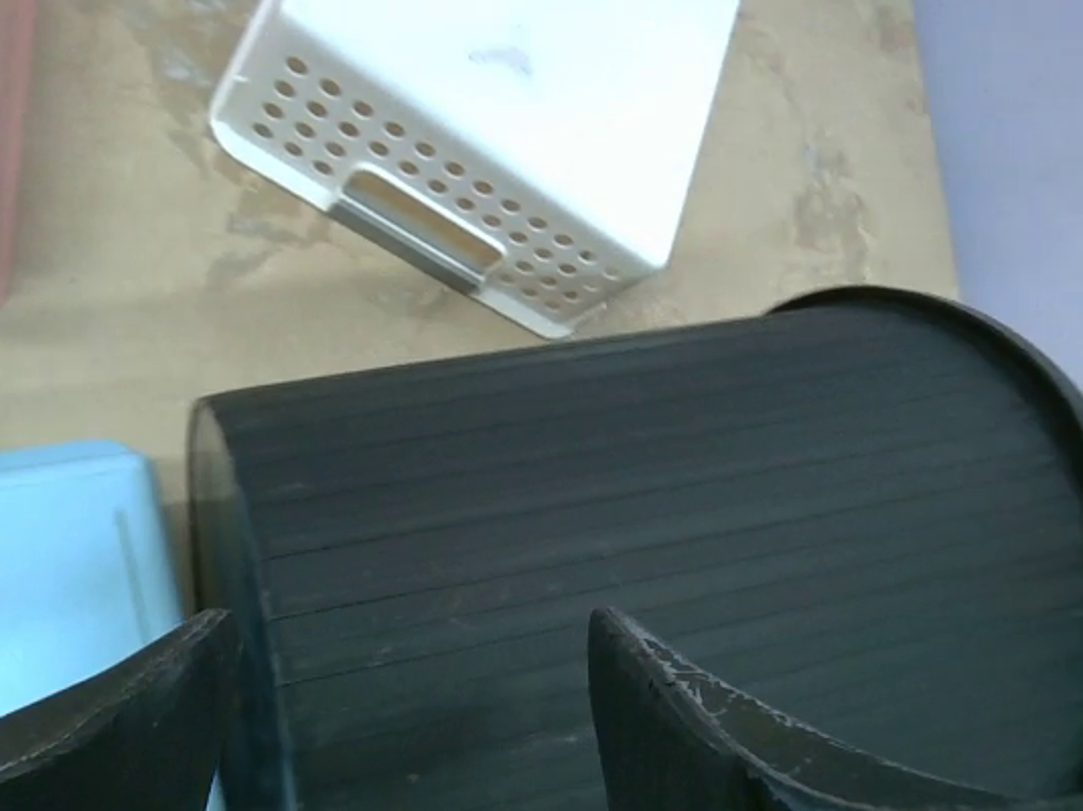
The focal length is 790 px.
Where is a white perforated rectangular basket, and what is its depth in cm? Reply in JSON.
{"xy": [510, 142], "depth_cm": 31.8}
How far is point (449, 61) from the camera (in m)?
0.306
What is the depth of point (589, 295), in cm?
38.7
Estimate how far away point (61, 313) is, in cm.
31.3
